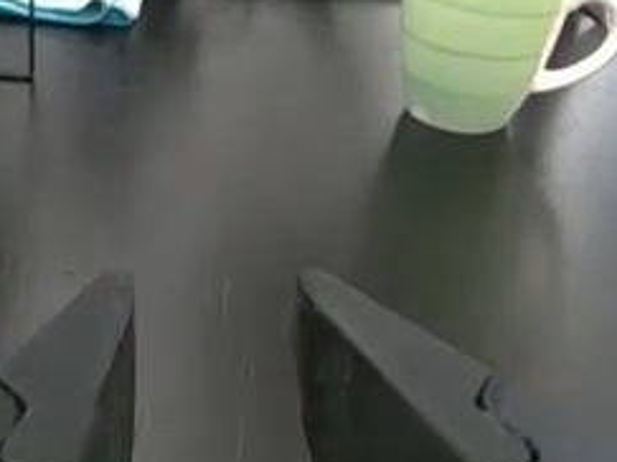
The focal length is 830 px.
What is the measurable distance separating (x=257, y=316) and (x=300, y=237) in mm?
64

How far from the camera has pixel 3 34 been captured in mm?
560

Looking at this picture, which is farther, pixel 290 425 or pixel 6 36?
pixel 6 36

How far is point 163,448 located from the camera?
0.924 ft

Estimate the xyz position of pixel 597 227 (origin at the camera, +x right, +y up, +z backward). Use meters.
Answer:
(0.141, 0.003, -0.450)

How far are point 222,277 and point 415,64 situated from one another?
20.4cm

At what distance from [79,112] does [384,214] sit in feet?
0.62

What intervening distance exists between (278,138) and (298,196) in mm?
64

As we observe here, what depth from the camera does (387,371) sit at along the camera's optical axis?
8.0 centimetres

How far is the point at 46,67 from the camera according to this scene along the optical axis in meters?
0.52

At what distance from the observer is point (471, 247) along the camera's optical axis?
1.366 feet

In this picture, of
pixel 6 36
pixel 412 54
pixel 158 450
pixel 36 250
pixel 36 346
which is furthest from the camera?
pixel 6 36

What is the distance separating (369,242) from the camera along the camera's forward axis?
407 millimetres

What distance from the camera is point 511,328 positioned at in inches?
14.50

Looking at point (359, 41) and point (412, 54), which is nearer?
point (412, 54)

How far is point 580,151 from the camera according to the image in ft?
1.72

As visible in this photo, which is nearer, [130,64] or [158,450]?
[158,450]

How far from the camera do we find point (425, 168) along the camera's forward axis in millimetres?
477

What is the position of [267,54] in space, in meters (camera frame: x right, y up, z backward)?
(-0.030, 0.126, -0.587)

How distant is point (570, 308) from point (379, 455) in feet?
1.06

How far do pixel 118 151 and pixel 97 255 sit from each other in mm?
100

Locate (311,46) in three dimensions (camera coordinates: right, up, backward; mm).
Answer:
(0, 136, -612)

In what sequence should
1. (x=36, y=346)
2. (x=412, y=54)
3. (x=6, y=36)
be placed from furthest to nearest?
(x=6, y=36)
(x=412, y=54)
(x=36, y=346)
